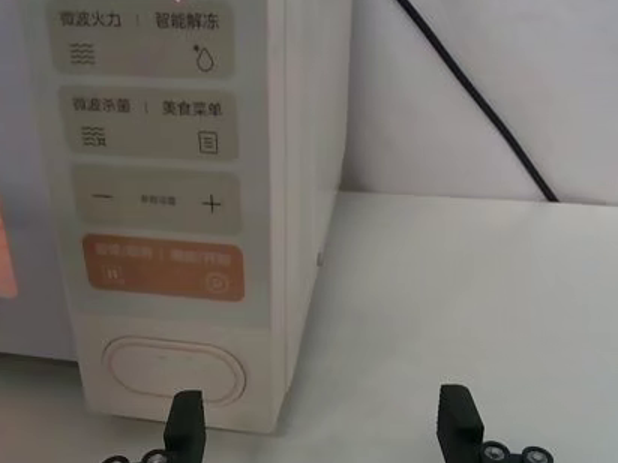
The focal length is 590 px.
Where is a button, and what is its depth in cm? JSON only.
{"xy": [173, 372], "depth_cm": 23.0}
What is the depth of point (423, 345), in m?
0.314
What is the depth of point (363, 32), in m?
0.446
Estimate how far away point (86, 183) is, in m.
0.199
